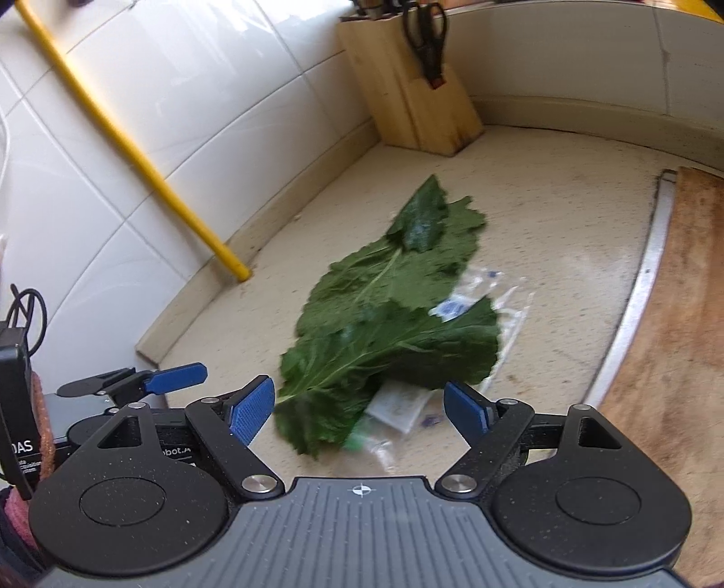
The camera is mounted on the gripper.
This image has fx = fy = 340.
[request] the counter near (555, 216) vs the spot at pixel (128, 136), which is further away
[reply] The spot at pixel (128, 136) is more distant.
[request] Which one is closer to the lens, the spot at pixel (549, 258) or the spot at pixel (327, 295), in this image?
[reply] The spot at pixel (549, 258), by the look of it.
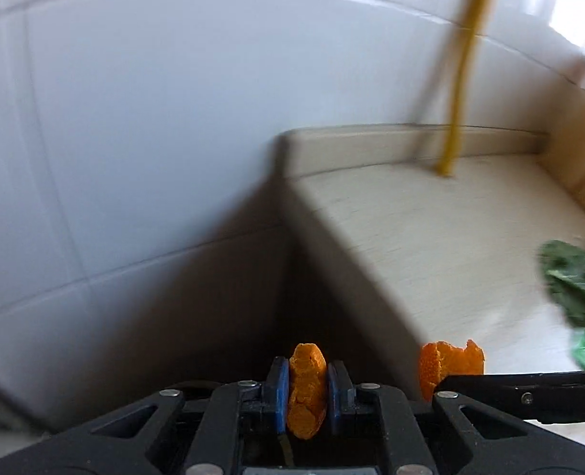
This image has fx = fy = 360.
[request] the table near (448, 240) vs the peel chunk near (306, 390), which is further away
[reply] The table is more distant.
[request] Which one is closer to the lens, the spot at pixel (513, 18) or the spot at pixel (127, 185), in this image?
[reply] The spot at pixel (127, 185), by the look of it.
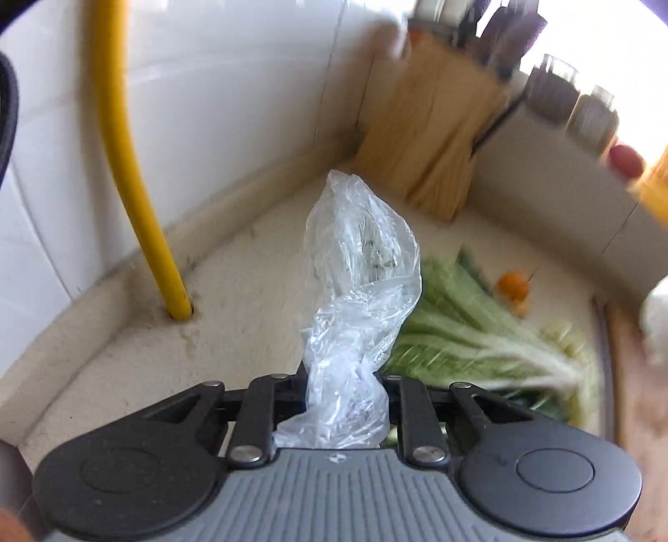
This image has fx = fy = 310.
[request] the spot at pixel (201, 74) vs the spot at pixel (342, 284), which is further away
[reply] The spot at pixel (201, 74) is more distant.
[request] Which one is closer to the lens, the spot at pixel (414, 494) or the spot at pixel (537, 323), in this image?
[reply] The spot at pixel (414, 494), by the look of it.
